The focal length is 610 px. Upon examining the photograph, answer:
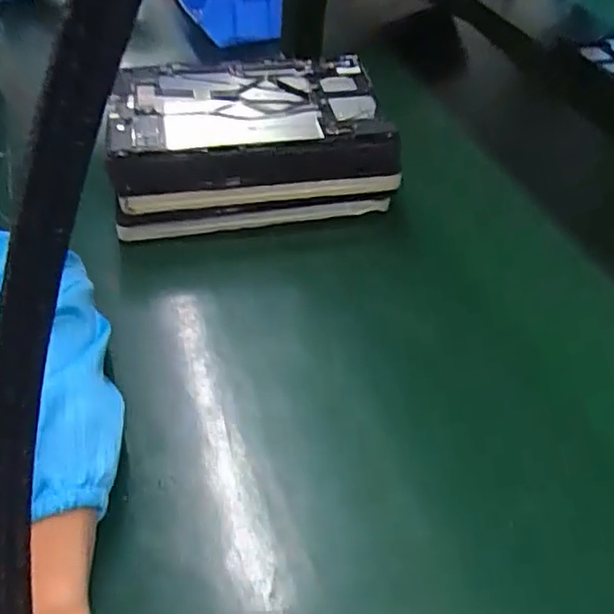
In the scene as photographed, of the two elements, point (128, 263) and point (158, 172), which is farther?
point (128, 263)

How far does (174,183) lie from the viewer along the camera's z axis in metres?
0.500

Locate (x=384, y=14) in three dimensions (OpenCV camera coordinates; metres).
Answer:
(0.140, -0.533, 1.105)

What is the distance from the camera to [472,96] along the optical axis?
91.3 cm

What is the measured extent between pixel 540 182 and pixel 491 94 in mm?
205

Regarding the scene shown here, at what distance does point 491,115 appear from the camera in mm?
924

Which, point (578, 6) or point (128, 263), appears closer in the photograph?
point (128, 263)

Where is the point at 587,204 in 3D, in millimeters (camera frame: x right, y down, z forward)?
(500, -182, 1080)

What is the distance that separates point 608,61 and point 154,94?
633 millimetres

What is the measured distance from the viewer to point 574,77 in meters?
0.880

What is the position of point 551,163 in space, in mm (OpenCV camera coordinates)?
(400, -235, 994)

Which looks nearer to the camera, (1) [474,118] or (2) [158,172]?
(2) [158,172]

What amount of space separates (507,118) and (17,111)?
718 mm

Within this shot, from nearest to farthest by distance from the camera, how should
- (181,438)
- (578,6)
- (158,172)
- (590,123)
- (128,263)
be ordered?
(181,438) → (158,172) → (128,263) → (590,123) → (578,6)

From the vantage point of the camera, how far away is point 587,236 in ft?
3.716

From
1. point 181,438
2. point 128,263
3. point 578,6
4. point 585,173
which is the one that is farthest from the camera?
point 578,6

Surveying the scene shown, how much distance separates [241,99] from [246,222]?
0.363 feet

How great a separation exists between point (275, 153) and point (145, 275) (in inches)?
6.56

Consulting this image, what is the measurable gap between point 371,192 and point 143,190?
0.656 feet

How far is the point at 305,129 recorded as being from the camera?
1.699ft

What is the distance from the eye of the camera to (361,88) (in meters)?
0.575

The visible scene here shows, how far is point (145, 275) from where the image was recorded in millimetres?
557

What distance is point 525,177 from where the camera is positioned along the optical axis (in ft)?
3.364
